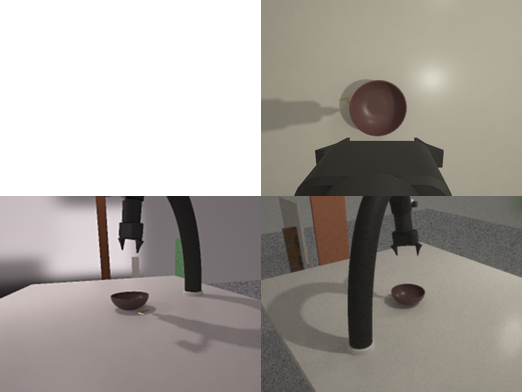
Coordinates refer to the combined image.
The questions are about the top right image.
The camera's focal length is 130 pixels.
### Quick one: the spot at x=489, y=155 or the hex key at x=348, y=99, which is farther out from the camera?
the spot at x=489, y=155

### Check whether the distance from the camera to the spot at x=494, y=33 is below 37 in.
yes

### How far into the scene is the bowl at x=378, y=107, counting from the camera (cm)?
38.6 cm

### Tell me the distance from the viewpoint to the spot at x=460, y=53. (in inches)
16.0 in

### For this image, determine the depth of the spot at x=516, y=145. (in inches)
19.6 in

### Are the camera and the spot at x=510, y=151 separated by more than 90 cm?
no

